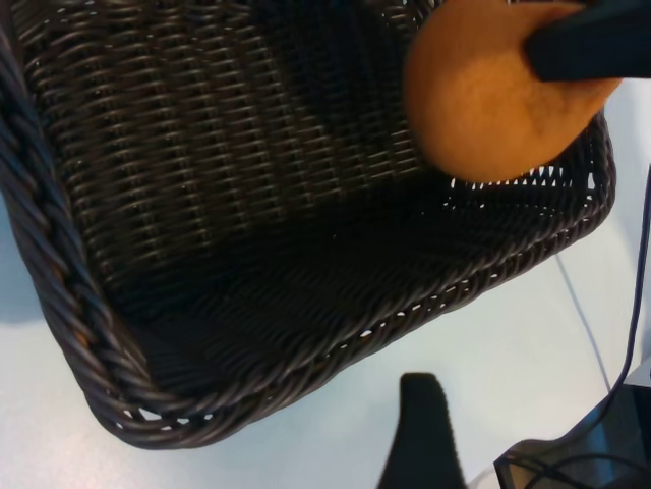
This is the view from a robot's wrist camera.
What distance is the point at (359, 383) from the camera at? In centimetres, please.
30.5 centimetres.

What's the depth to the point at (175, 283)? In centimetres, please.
22.1 centimetres.

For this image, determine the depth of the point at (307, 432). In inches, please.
11.3 inches.

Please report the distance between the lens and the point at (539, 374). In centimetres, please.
41.2 centimetres.

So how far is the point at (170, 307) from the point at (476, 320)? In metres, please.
0.222 metres.

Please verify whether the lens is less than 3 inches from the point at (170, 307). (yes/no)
No.

